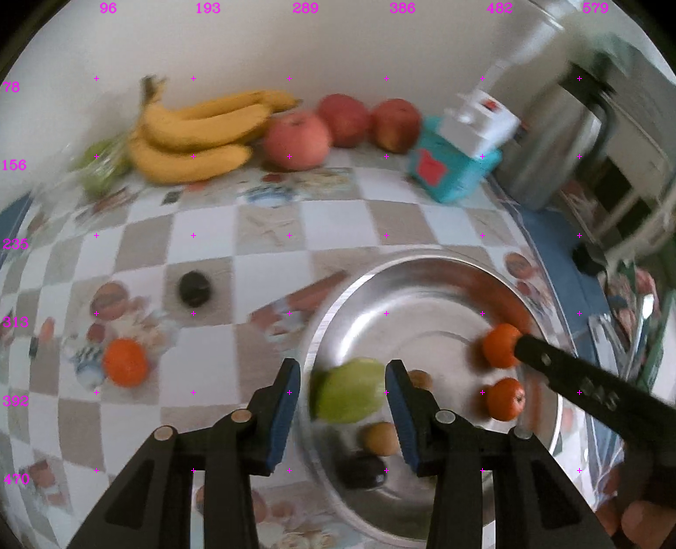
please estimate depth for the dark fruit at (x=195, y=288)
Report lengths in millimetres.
182 mm
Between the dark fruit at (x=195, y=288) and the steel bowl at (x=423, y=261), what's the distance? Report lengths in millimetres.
181 mm
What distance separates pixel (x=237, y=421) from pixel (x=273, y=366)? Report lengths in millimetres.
115 mm
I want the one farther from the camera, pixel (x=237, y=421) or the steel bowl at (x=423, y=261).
the steel bowl at (x=423, y=261)
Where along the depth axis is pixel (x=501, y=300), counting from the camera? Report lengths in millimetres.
218 mm
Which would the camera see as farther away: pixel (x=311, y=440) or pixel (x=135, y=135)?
pixel (x=135, y=135)
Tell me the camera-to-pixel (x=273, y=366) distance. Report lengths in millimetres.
182 mm
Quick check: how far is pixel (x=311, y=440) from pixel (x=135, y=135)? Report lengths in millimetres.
367 mm
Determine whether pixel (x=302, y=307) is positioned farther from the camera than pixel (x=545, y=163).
no
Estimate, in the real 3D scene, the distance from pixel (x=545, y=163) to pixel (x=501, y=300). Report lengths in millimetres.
275 mm
